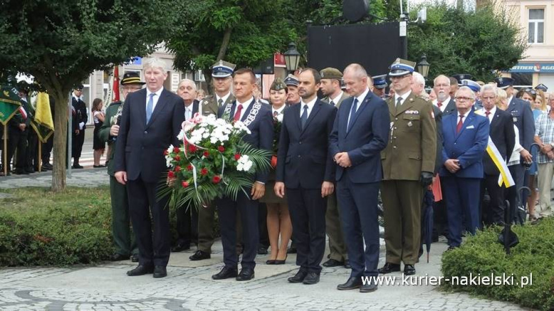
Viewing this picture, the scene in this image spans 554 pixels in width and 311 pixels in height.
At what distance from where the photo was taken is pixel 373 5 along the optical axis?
122ft

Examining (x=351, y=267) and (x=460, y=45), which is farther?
(x=460, y=45)

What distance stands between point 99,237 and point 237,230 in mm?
1490

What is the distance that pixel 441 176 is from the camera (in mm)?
10961

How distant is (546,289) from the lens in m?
7.30

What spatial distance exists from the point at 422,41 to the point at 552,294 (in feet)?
125

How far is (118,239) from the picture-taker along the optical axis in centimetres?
1028

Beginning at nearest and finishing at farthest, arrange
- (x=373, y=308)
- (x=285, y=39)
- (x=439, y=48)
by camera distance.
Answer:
(x=373, y=308)
(x=285, y=39)
(x=439, y=48)

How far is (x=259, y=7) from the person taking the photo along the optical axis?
3478 cm

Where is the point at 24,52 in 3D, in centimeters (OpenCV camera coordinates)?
(-403, -165, 1508)

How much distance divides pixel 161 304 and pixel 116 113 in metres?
3.57

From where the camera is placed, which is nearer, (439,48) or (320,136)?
(320,136)

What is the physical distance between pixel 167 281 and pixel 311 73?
243 centimetres

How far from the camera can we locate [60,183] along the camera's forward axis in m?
16.8

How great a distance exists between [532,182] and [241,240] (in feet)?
21.5

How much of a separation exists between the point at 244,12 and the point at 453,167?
25237mm

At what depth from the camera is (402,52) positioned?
14.2m

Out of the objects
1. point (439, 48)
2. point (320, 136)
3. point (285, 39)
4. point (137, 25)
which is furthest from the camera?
point (439, 48)

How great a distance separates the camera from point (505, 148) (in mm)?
12188

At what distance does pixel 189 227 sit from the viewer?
36.9ft

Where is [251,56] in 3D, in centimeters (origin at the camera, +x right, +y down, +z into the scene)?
(-90, -356, 3388)

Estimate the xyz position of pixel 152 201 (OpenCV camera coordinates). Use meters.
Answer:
(-1.22, 0.45, 9.29)

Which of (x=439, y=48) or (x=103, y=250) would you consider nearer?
(x=103, y=250)
